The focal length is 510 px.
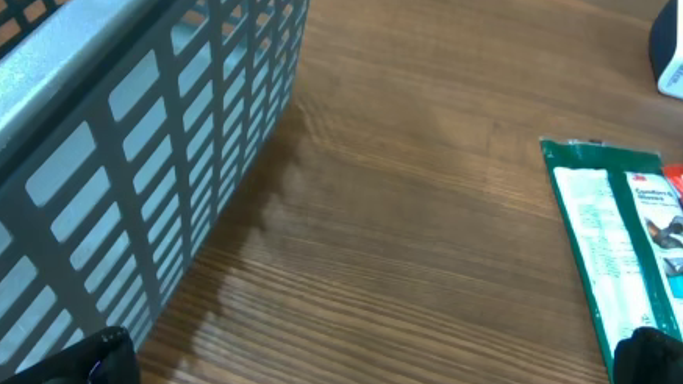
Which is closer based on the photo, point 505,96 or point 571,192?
point 571,192

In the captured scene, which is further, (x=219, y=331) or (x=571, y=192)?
(x=571, y=192)

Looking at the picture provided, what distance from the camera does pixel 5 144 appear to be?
0.120 m

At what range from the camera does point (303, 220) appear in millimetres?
424

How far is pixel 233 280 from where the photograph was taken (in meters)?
0.389

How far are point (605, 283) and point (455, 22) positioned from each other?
352 mm

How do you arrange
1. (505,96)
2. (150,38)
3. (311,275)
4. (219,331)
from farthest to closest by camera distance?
(505,96) > (311,275) > (219,331) > (150,38)

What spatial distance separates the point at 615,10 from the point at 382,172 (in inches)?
17.96

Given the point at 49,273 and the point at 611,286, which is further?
the point at 611,286

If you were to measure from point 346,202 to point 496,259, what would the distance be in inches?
5.37

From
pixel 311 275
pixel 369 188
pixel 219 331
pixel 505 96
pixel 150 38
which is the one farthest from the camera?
pixel 505 96

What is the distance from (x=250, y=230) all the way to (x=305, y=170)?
7.4cm

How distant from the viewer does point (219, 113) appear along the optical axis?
27.3 cm

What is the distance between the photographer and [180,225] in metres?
0.314

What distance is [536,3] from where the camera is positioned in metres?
0.643

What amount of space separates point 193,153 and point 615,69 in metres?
0.524

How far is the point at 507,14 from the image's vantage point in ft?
2.038

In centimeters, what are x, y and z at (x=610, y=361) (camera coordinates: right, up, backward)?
(20.6, -13.0, -37.5)

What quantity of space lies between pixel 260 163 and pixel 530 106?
0.294 meters

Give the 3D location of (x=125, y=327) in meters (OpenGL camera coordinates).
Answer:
(-0.120, -0.076, -0.297)

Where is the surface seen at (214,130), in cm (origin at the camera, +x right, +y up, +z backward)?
(-6.9, 3.4, -28.5)

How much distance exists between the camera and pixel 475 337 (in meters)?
0.383

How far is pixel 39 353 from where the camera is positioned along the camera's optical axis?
204 mm
